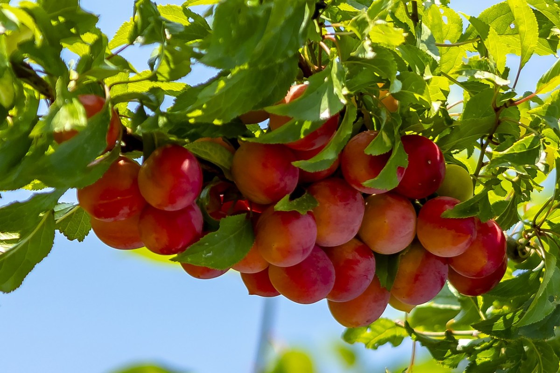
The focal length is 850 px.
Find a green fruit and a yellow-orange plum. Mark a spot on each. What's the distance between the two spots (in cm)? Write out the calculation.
Green fruit: pixel (456, 183), depth ≈ 43.2 cm
Yellow-orange plum: pixel (264, 171), depth ≈ 36.9 cm
Difference in the image plane ≈ 9.6 cm
Depth difference = 43.2 - 36.9 = 6.3 cm
Straight-line distance = √(difference in the image plane² + depth difference²) = √(9.6² + 6.3²) = 11.5 cm
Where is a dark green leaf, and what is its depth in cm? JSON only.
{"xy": [221, 245], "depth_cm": 36.3}
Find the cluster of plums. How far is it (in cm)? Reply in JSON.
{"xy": [316, 232], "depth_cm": 38.6}
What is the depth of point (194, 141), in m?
0.37
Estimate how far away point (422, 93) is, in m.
0.37
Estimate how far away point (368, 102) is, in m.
0.40
